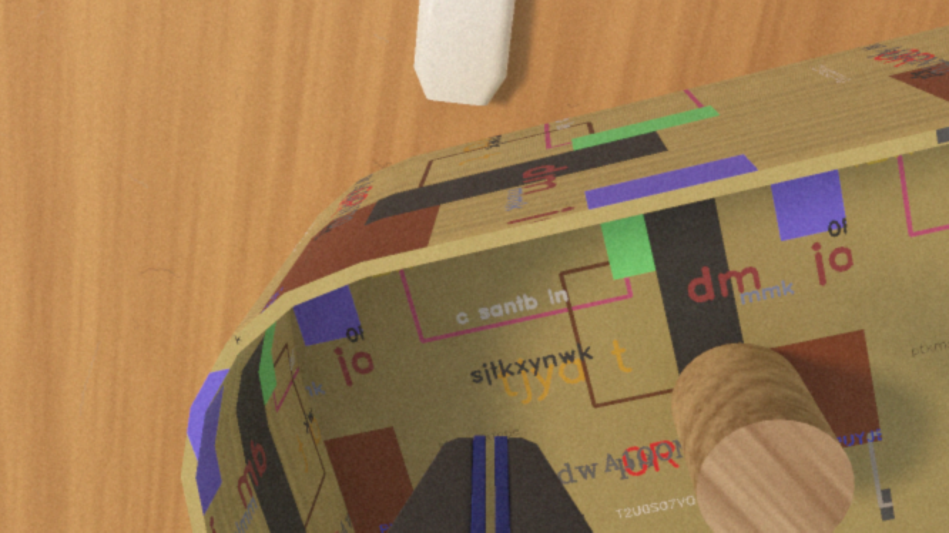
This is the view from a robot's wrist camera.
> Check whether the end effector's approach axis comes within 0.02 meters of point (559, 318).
no
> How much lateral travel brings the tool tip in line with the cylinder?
right by 0.050 meters
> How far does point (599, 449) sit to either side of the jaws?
right by 0.025 meters
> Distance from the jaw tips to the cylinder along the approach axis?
about 0.052 meters
